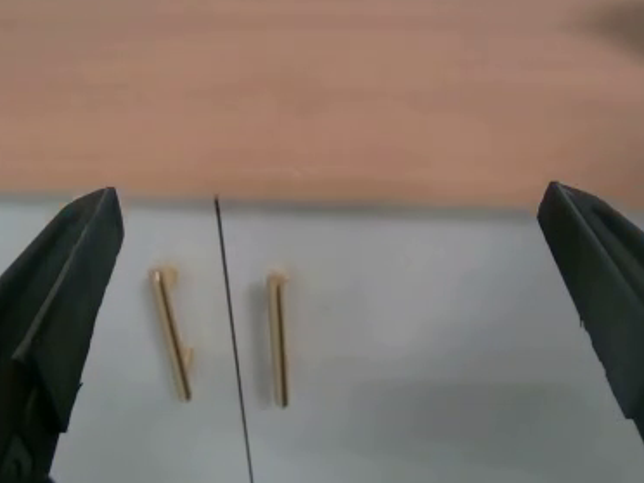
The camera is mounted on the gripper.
what is distance of the surface at <407, 187> to the camera
[m] Answer in a sentence.
The distance from the camera to the surface at <407, 187> is 0.341 metres.
What depth would a depth sensor at the camera report for the surface at <546, 23>? [m] Answer in a sentence.
The surface at <546, 23> appears at a camera distance of 0.570 metres.
What's the depth to the surface at <144, 319>? [m] Answer in a sentence.
Along the camera's viewing axis, the surface at <144, 319> is 0.446 metres out.
the depth at the surface at <2, 229>? [m] Answer in a sentence.
The depth at the surface at <2, 229> is 0.376 metres.
What's the z-distance of the surface at <324, 438> from the camera? [m] Answer in a sentence.
The surface at <324, 438> appears at a camera distance of 0.581 metres.
How far is the surface at <319, 286> from where the picture was taken? [m] Answer in a sentence.
The depth of the surface at <319, 286> is 0.418 metres.
Distance, the surface at <319, 286> to the surface at <2, 229>? [m] Answer in a sentence.
From the surface at <319, 286> to the surface at <2, 229> it is 0.227 metres.
